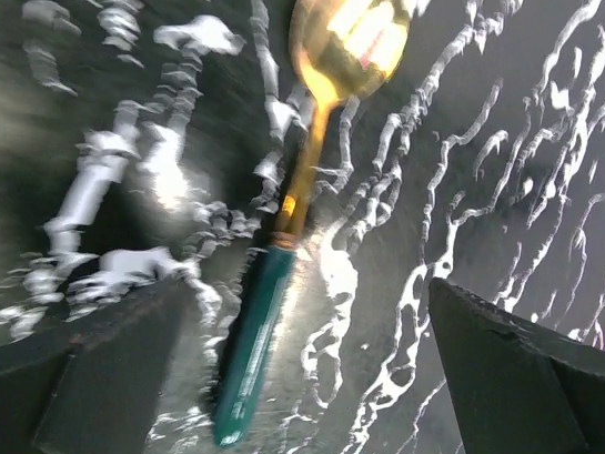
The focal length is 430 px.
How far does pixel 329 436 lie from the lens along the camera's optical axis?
20.8cm

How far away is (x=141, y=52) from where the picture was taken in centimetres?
12.9

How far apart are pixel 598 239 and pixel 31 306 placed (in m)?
0.314

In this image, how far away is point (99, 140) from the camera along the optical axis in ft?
0.425

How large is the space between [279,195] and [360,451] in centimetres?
14.6

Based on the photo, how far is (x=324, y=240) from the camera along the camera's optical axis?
6.95 inches

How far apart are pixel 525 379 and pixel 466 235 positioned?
14.0 centimetres

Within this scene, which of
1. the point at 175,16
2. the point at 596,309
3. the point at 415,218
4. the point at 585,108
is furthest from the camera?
the point at 596,309

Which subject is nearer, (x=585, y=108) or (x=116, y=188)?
(x=116, y=188)

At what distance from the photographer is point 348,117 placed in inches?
6.57

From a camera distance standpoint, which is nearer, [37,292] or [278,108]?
[37,292]

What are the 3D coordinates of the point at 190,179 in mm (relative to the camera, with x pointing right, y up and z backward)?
(-37, 16, -145)

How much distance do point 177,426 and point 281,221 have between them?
0.294 feet

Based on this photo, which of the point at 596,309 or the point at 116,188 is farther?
the point at 596,309

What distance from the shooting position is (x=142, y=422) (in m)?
0.118

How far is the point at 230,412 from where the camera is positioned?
0.165 m

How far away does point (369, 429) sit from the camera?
220mm

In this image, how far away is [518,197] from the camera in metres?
0.228

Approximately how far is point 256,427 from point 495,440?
4.57 inches

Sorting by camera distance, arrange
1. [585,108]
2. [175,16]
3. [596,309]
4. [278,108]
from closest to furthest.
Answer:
1. [175,16]
2. [278,108]
3. [585,108]
4. [596,309]

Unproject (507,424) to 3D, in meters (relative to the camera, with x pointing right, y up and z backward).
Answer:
(0.044, -0.043, -0.091)

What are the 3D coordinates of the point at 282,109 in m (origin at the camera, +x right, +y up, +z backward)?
(-0.007, 0.042, -0.154)

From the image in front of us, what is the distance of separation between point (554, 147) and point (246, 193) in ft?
0.581
